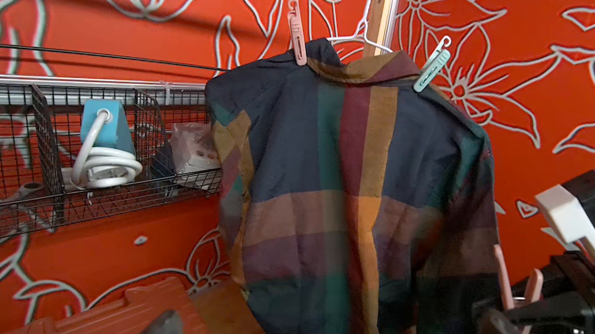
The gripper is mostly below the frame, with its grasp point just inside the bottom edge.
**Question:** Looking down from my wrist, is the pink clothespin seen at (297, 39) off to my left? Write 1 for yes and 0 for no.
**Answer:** 1

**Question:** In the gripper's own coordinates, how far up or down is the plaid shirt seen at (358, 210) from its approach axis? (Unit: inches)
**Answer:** 6.1 inches down

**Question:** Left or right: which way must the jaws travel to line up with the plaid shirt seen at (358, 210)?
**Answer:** Right

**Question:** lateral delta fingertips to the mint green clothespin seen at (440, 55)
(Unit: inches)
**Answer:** 5.3 inches right

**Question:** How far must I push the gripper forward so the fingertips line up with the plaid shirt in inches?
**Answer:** 9.9 inches

